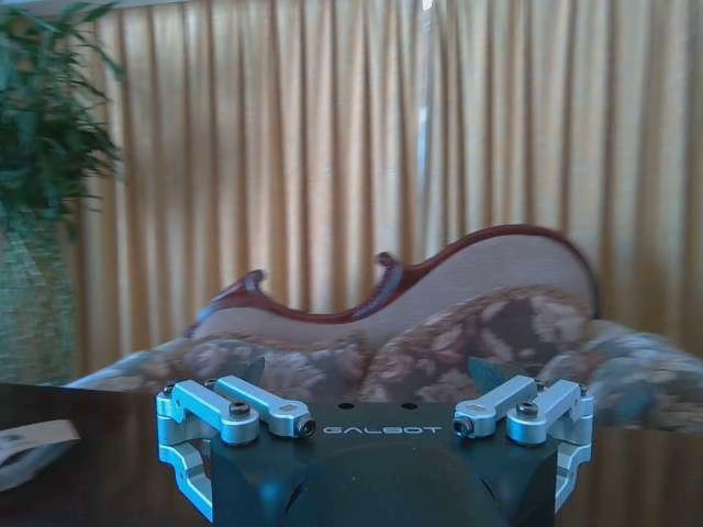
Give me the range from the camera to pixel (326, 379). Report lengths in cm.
154.7 cm.
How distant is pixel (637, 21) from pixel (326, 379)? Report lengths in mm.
2211 mm.
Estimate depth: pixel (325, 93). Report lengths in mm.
2296 mm.
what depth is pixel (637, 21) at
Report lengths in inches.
80.4 in.
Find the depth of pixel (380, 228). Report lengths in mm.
2288 mm.
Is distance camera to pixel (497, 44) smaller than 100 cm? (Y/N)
N.
